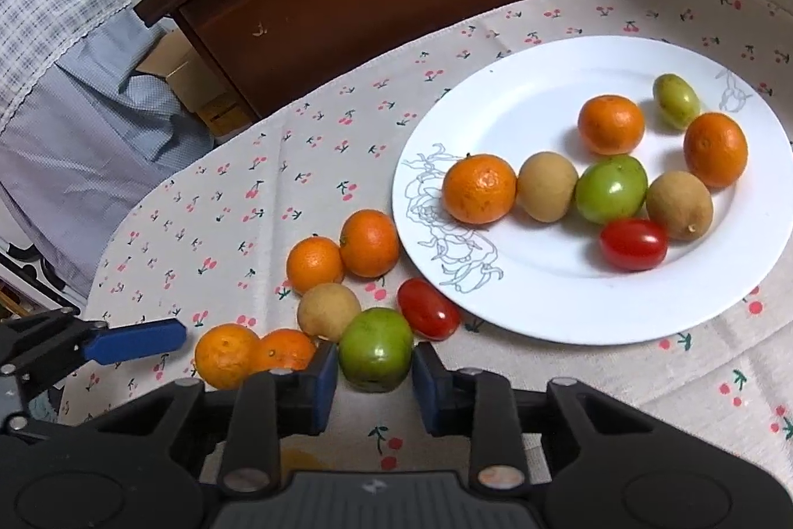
Prompt: if the fingers only open to 5 cm, is the green fruit located at [377, 341] too wide for them? Answer yes or no.
Response: No

Prompt: which way does the white plate located at [529, 277] need to move to get to the tan fruit located at [677, 202]? left or right?
Response: right

Prompt: To put the red tomato located at [429, 312] where the tan fruit located at [677, 202] is, should it go right or left in the photo?
Response: right

Prompt: Image-space vertical direction of the tan fruit located at [677, 202] relative to the red tomato located at [429, 312]: up or down?
Response: up

Prompt: Which side of the image would the white plate located at [529, 277] move toward on its way to the green fruit located at [377, 341], the left or the right?
Response: left

Prompt: To reach the green fruit located at [377, 341] in this image, which way should the tan fruit located at [677, 202] go vertically?
Response: down

